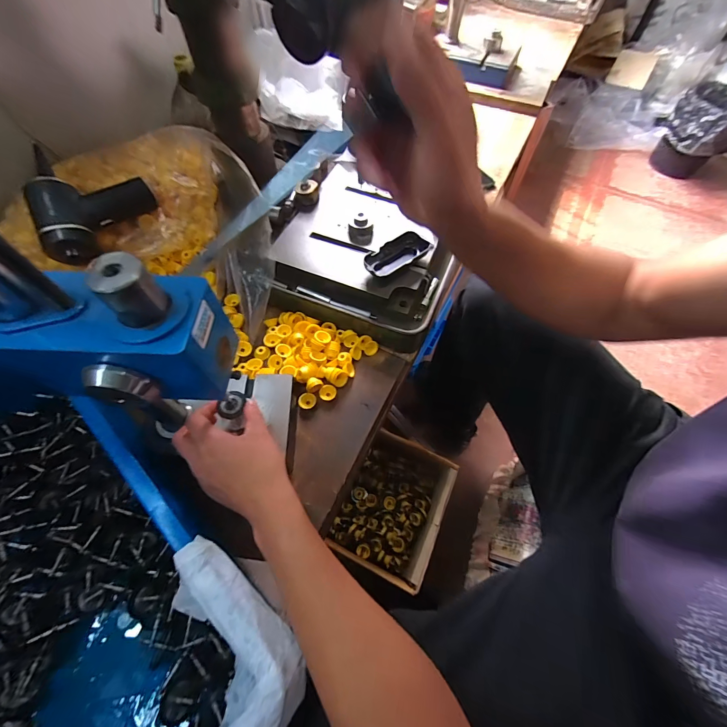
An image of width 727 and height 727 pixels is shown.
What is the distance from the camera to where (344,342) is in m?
0.532

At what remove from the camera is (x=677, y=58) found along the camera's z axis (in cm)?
139.5

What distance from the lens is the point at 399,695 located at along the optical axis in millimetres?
216

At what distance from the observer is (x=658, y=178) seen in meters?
1.412

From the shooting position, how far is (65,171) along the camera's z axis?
0.491 meters

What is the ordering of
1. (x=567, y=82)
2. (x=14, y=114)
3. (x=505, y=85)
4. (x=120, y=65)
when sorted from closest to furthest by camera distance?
(x=14, y=114) → (x=120, y=65) → (x=505, y=85) → (x=567, y=82)

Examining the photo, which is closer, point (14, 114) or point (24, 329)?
point (24, 329)

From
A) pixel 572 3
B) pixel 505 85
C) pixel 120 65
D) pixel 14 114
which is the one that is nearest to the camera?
pixel 14 114

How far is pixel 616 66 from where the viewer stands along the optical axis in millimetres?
1501

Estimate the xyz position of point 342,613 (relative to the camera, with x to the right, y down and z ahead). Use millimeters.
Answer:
(-15, 185, 241)

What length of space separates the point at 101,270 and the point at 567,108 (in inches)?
85.69

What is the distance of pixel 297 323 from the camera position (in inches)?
20.33

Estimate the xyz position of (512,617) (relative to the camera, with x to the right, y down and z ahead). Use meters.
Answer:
(0.158, 0.270, 0.346)

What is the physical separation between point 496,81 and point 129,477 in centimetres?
120.4

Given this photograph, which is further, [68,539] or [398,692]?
[68,539]

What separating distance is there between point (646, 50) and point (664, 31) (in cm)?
7.3

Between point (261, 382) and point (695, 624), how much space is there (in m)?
0.436

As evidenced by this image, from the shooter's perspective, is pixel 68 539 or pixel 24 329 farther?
pixel 68 539

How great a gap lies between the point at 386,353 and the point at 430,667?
0.372m

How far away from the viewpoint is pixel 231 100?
461mm

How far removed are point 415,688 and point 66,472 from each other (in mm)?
443

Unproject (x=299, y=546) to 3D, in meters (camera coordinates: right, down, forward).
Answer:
(-0.053, 0.150, 0.268)

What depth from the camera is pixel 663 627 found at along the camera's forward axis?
24.1 centimetres
